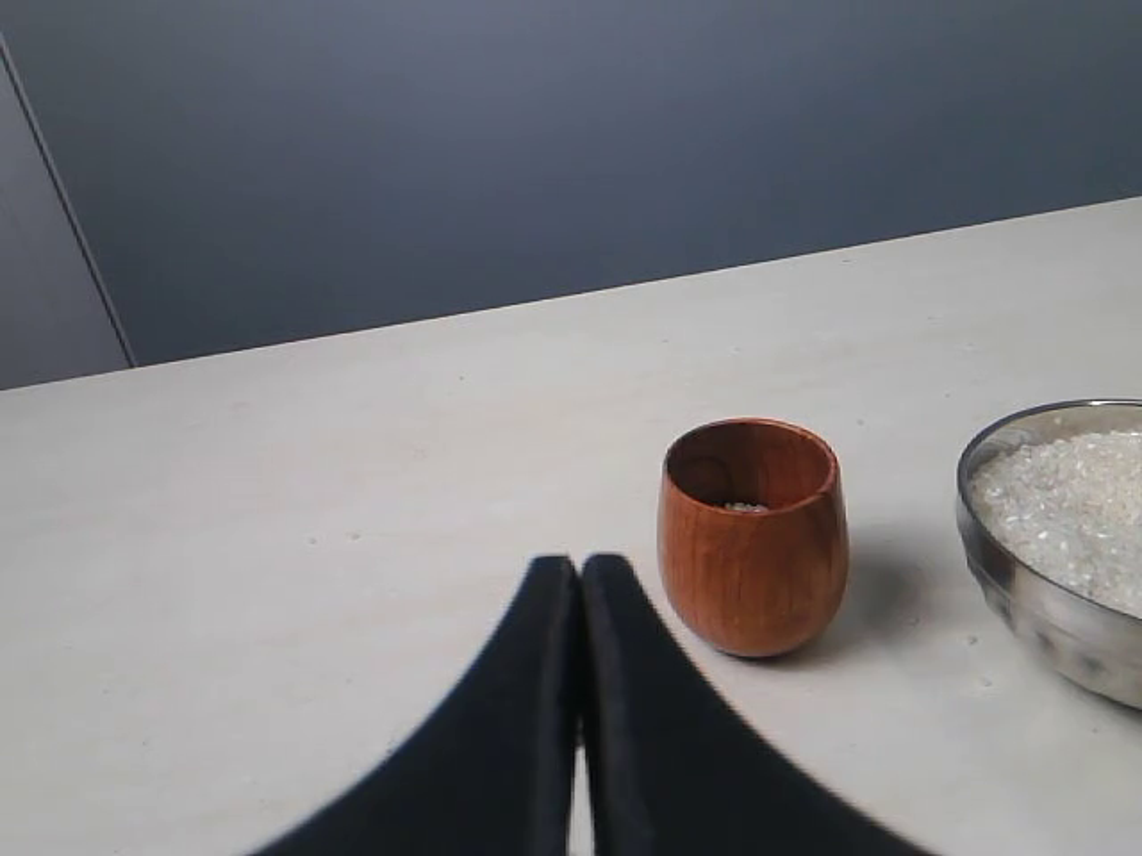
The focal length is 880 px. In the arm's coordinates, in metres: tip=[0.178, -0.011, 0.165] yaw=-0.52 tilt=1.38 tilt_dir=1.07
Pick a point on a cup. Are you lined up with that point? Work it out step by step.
Cup: pixel (750, 537)
Where the gripper would land if lowered vertically: below the image
Gap right in the image ≈ 0.053 m
Gap up in the image ≈ 0.156 m
Image right, in the arm's axes = (cos(yaw), sin(yaw)) = (cos(-0.52), sin(-0.52)) = (0.868, -0.497)
Image up, in the arm's axes = (-sin(yaw), cos(yaw)) = (0.497, 0.868)
Move = gap right × image right + gap up × image up = 0.053 × (0.868, -0.497) + 0.156 × (0.497, 0.868) = (0.124, 0.109) m
New position = tip + move = (0.178, -0.011) + (0.124, 0.109) = (0.302, 0.098) m
Length of the move = √(0.124² + 0.109²) = 0.165 m
Lined up (within 0.02 m)? 0.165 ≥ 0.02, so no
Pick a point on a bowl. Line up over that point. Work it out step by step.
Bowl: pixel (1044, 605)
Where the gripper would land if lowered vertically: below the image
Gap right in the image ≈ 0.145 m
Gap up in the image ≈ 0.128 m
Image right, in the arm's axes = (cos(yaw), sin(yaw)) = (cos(-0.52), sin(-0.52)) = (0.868, -0.497)
Image up, in the arm's axes = (-sin(yaw), cos(yaw)) = (0.497, 0.868)
Move = gap right × image right + gap up × image up = 0.145 × (0.868, -0.497) + 0.128 × (0.497, 0.868) = (0.189, 0.039) m
New position = tip + move = (0.178, -0.011) + (0.189, 0.039) = (0.367, 0.028) m
Length of the move = √(0.189² + 0.039²) = 0.193 m
Lined up before the move (within 0.02 m)? 0.193 ≥ 0.02, so no
